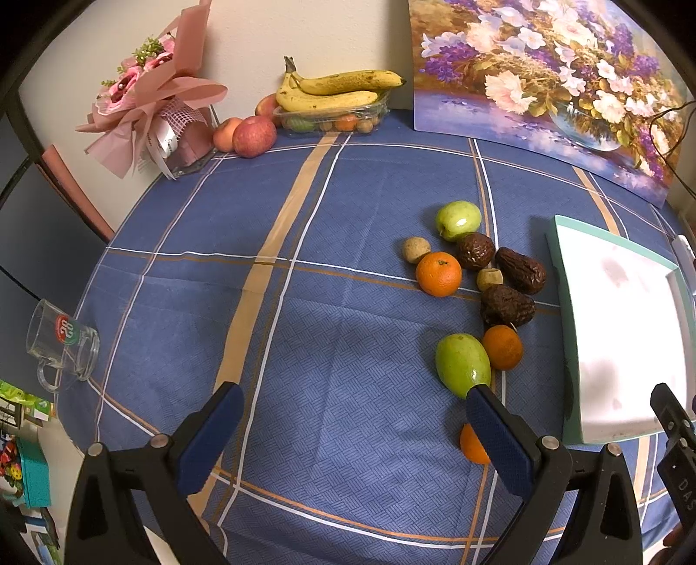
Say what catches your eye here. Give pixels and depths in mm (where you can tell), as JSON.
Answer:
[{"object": "green apple", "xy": [458, 220], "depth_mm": 225}, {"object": "pink bouquet", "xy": [152, 100]}, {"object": "glass mug", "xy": [61, 348]}, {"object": "green mango", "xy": [462, 364], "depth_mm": 167}]

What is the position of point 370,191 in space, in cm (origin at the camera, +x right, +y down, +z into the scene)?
(2.2, -13.4, 29.3)

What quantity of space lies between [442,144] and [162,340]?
1.482 ft

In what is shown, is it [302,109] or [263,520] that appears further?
[302,109]

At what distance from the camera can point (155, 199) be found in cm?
38.5

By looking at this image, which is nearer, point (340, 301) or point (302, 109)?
point (340, 301)

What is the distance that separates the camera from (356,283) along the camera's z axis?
240mm

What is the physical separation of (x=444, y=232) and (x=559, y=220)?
5.62 inches

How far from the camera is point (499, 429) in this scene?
0.07 m

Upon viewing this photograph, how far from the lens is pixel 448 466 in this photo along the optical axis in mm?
162

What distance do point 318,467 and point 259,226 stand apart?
0.26 m

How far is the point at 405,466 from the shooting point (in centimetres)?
16.7

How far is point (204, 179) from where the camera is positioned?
1.226 ft

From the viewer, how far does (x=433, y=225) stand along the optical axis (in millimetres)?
259

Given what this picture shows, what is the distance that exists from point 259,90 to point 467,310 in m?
0.55

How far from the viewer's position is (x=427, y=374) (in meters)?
0.20

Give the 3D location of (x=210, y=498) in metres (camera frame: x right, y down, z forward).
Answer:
(-0.124, 0.168, 0.163)
